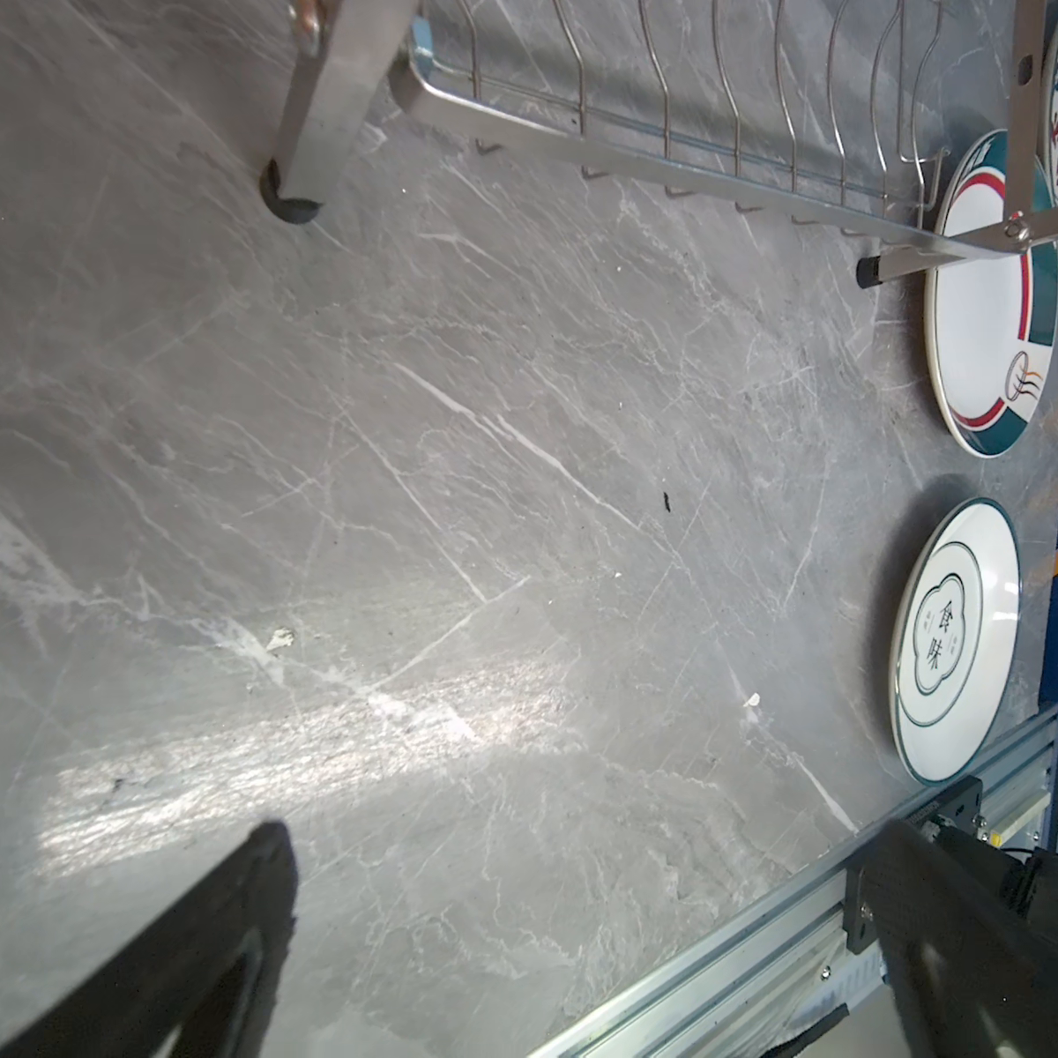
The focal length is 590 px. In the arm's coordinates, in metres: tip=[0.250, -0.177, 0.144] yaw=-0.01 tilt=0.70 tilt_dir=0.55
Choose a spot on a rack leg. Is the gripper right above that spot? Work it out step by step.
Rack leg: at (346, 53)
Spot straight below the gripper: (351, 640)
Offset right in the picture: about -0.018 m
Offset up in the picture: about 0.127 m
Picture right, in the arm's axes = (cos(yaw), sin(yaw)) = (cos(-0.01), sin(-0.01)) = (1.000, -0.010)
Picture up, in the arm's axes = (-sin(yaw), cos(yaw)) = (0.010, 1.000)
Move = offset right * picture right + offset up * picture up = -0.018 * (1.000, -0.010) + 0.127 * (0.010, 1.000) = (-0.017, 0.127) m
New position = tip + move = (0.250, -0.177) + (-0.017, 0.127) = (0.233, -0.050) m
Length of the move = sqrt((-0.017)^2 + 0.127^2) = 0.128 m
Lined up (within 0.02 m)? 0.128 >= 0.02, so no
